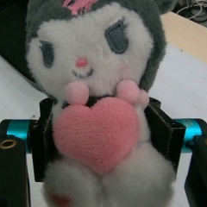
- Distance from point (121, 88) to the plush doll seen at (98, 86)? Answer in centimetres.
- The distance separating the plush doll seen at (98, 86) and point (121, 88) is roughly 0.9 centimetres.
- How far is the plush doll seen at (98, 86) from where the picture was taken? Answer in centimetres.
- The picture puts the plush doll seen at (98, 86) at a depth of 7.5 centimetres.
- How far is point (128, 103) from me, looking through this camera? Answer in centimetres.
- Point (128, 103) appears at a camera distance of 7.5 centimetres.
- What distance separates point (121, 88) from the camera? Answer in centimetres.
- Looking through the camera, point (121, 88) is about 7.5 centimetres away.
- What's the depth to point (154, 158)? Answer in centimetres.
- The camera sees point (154, 158) at a depth of 7.6 centimetres.
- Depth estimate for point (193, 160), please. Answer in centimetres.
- Seen from the camera, point (193, 160) lies at a depth of 7.7 centimetres.
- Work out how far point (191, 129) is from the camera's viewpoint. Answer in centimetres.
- The camera's distance to point (191, 129) comes out to 8.5 centimetres.
